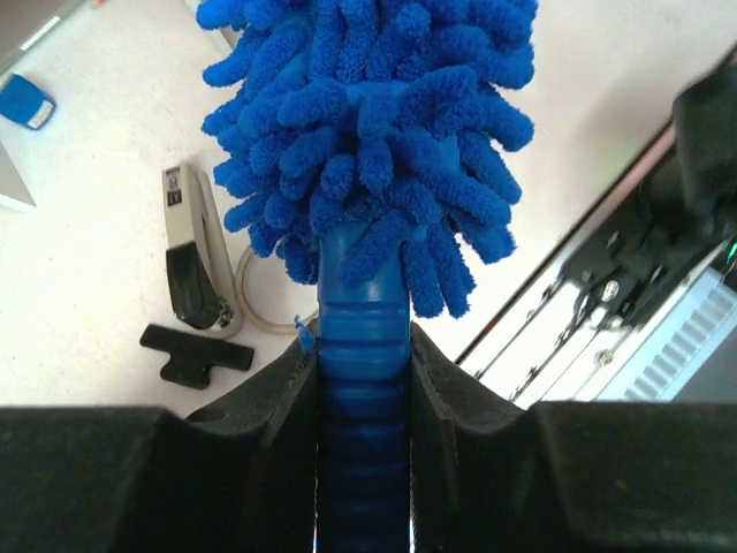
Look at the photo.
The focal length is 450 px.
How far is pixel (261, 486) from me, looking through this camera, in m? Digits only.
0.058
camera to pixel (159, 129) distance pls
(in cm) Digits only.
43.3
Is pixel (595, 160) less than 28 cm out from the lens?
No
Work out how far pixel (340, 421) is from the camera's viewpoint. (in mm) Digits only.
112
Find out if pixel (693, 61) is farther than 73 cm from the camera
No
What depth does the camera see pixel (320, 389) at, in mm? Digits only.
115
